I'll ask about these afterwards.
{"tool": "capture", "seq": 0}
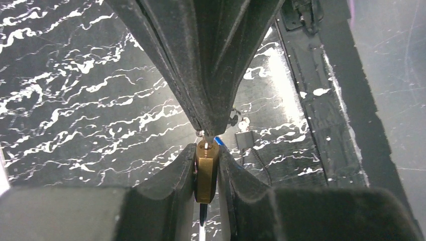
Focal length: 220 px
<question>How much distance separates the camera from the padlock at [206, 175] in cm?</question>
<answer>11.2 centimetres</answer>
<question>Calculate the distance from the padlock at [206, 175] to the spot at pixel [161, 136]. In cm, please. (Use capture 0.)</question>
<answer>36.5 centimetres</answer>
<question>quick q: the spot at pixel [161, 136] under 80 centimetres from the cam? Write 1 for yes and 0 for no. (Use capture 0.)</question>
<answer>1</answer>
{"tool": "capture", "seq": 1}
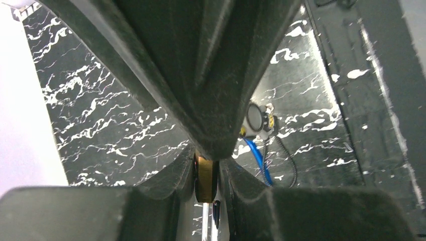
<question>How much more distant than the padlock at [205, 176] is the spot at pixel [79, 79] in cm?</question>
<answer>45.9 centimetres</answer>
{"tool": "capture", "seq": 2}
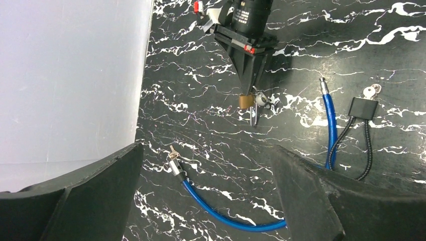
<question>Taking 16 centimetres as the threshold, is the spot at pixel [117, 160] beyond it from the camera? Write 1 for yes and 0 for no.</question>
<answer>0</answer>
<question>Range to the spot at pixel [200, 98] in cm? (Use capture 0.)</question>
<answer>9.2 centimetres</answer>
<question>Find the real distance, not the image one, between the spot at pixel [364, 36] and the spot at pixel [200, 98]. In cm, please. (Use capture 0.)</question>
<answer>44.6 centimetres</answer>
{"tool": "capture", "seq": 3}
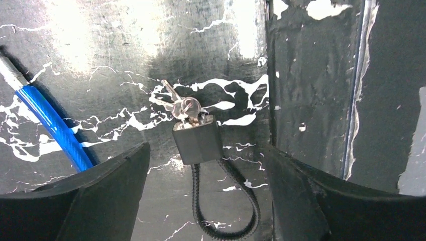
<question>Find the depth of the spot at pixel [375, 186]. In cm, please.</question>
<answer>20.3 centimetres</answer>
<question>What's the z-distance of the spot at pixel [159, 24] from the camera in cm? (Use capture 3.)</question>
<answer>14.9 centimetres</answer>
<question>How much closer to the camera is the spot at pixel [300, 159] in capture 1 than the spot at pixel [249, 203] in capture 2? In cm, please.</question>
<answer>6.1 centimetres</answer>
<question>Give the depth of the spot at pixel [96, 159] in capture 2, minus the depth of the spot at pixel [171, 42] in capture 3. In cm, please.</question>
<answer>47.2 centimetres</answer>
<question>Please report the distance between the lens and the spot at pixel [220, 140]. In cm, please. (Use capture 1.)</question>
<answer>8.0 centimetres</answer>
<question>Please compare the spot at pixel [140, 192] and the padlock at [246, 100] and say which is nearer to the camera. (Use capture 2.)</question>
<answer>the padlock at [246, 100]</answer>
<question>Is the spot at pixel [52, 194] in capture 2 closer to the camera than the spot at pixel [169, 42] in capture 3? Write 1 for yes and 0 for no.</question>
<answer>1</answer>
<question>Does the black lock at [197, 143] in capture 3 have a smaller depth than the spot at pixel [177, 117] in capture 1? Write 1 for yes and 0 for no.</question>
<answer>0</answer>
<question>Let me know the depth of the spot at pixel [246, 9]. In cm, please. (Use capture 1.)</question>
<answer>6.6 centimetres</answer>
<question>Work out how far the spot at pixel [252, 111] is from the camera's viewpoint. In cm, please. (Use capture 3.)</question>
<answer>17.4 centimetres</answer>
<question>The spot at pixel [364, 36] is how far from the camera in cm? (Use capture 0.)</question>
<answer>39.5 centimetres</answer>
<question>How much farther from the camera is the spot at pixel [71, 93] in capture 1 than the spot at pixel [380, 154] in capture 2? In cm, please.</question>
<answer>24.7 centimetres</answer>
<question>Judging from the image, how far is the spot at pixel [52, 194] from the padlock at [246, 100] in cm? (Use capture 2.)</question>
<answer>36.6 centimetres</answer>
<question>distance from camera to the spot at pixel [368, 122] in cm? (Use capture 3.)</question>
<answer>18.0 centimetres</answer>
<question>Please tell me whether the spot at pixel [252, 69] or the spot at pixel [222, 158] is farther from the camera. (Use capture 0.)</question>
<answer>the spot at pixel [252, 69]</answer>
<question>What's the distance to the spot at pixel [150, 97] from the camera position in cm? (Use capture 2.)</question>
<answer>66.3 centimetres</answer>
